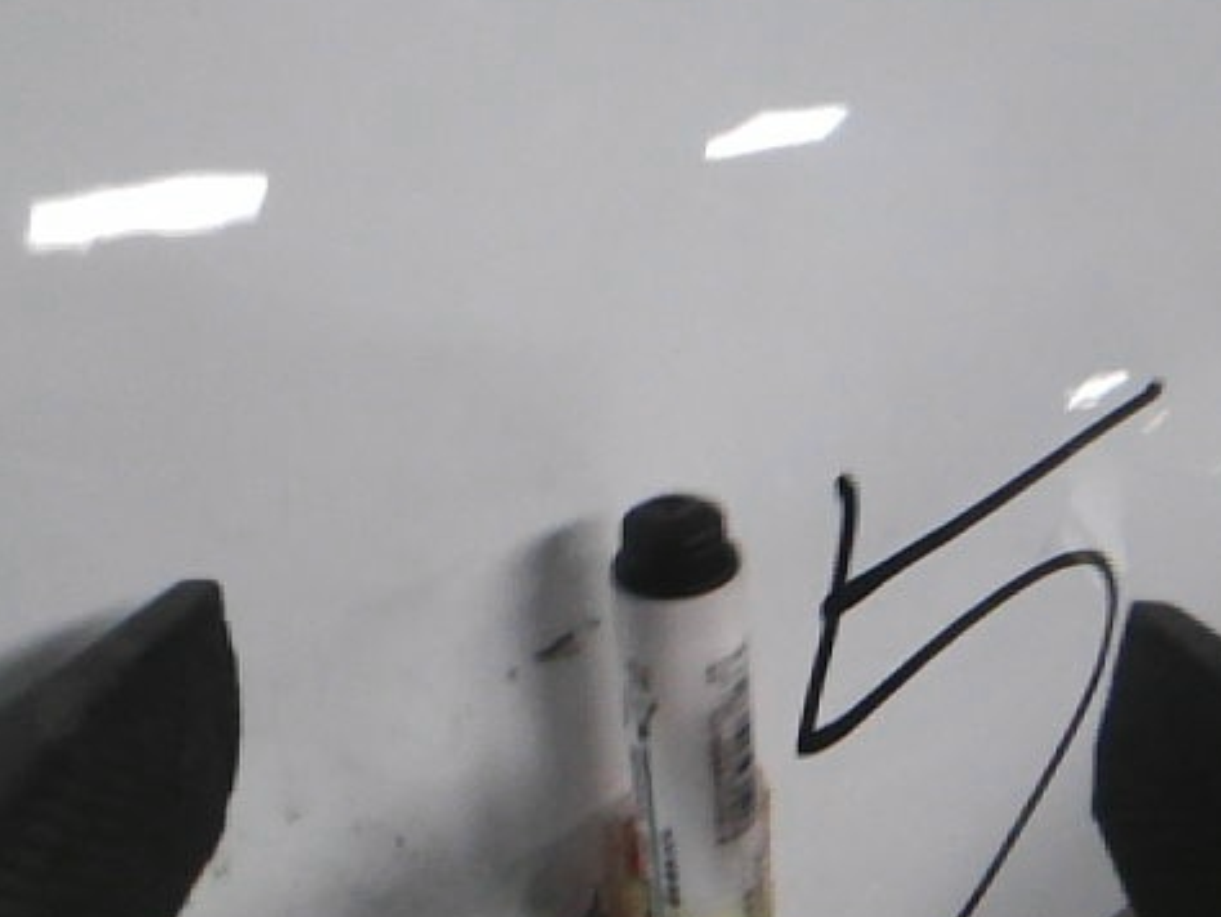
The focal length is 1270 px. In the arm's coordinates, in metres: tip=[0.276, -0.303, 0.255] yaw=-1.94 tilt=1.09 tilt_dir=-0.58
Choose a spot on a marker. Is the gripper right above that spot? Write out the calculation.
Marker: at (694, 735)
Where the gripper would land: (440, 898)
Error right in the picture ≈ 0.022 m
Error up in the picture ≈ 0.015 m
Picture right, in the arm's axes = (cos(yaw), sin(yaw)) = (cos(-1.94), sin(-1.94)) = (-0.361, -0.933)
Picture up, in the arm's axes = (-sin(yaw), cos(yaw)) = (0.933, -0.361)
Move = error right × picture right + error up × picture up = 0.022 × (-0.361, -0.933) + 0.015 × (0.933, -0.361) = (0.006, -0.026) m
Goal = tip + move = (0.276, -0.303) + (0.006, -0.026) = (0.282, -0.329) m
Length of the move = √(0.006² + (-0.026)²) = 0.027 m
Lined up (within 0.02 m)? 0.027 ≥ 0.02, so no
